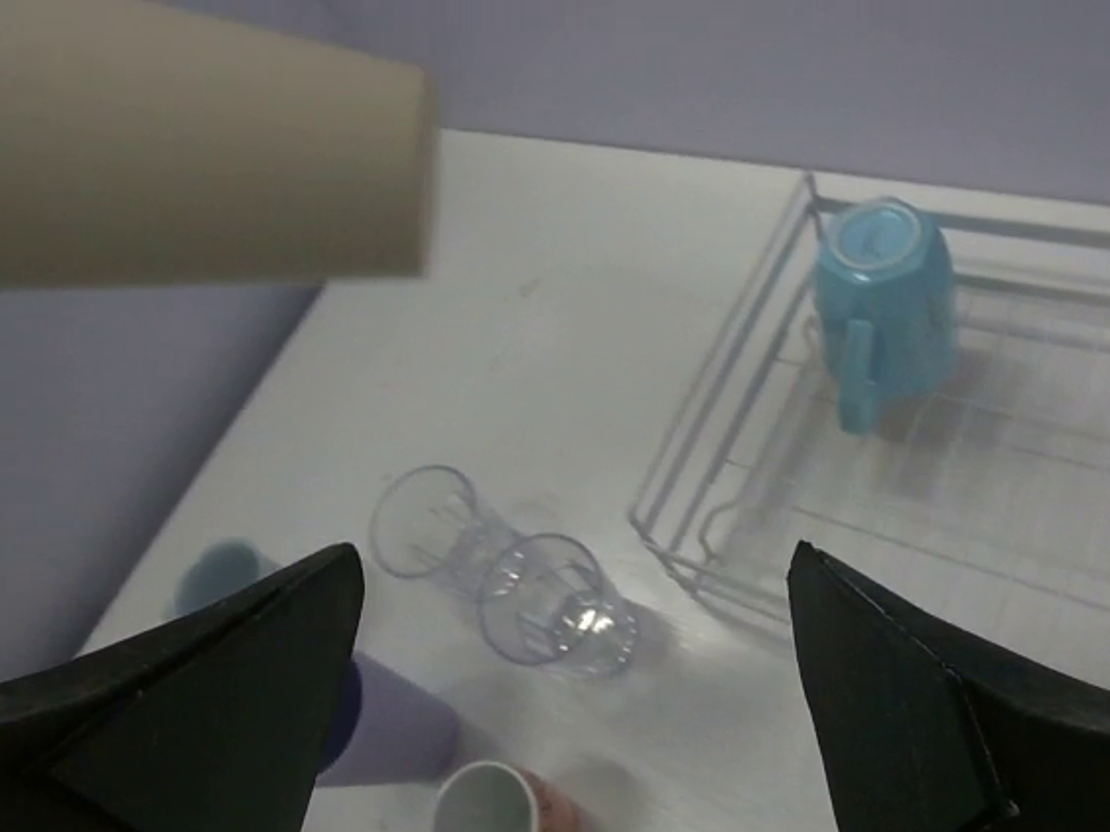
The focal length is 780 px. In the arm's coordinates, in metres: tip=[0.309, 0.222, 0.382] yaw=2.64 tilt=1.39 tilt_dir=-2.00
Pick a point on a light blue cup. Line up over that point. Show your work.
Light blue cup: at (884, 267)
Where the gripper would land: (824, 782)
Offset right in the picture ≈ 0.082 m
Offset up in the picture ≈ 0.237 m
Picture right, in the arm's axes = (cos(yaw), sin(yaw)) = (cos(2.64), sin(2.64)) = (-0.877, 0.481)
Picture up, in the arm's axes = (-sin(yaw), cos(yaw)) = (-0.481, -0.877)
Move = offset right × picture right + offset up × picture up = 0.082 × (-0.877, 0.481) + 0.237 × (-0.481, -0.877) = (-0.186, -0.168) m
Goal = tip + move = (0.309, 0.222) + (-0.186, -0.168) = (0.123, 0.054) m
Distance to move = √((-0.186)² + (-0.168)²) = 0.251 m
Lined up to begin with (within 0.02 m)? 0.251 ≥ 0.02, so no
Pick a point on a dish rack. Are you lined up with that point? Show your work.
Dish rack: at (1032, 501)
Where the gripper would land: (824, 782)
Offset right in the picture ≈ 0.148 m
Offset up in the picture ≈ 0.157 m
Picture right, in the arm's axes = (cos(yaw), sin(yaw)) = (cos(2.64), sin(2.64)) = (-0.877, 0.481)
Picture up, in the arm's axes = (-sin(yaw), cos(yaw)) = (-0.481, -0.877)
Move = offset right × picture right + offset up × picture up = 0.148 × (-0.877, 0.481) + 0.157 × (-0.481, -0.877) = (-0.205, -0.067) m
Goal = tip + move = (0.309, 0.222) + (-0.205, -0.067) = (0.104, 0.155) m
Distance to move = √((-0.205)² + (-0.067)²) = 0.216 m
Lined up (within 0.02 m)? 0.216 ≥ 0.02, so no
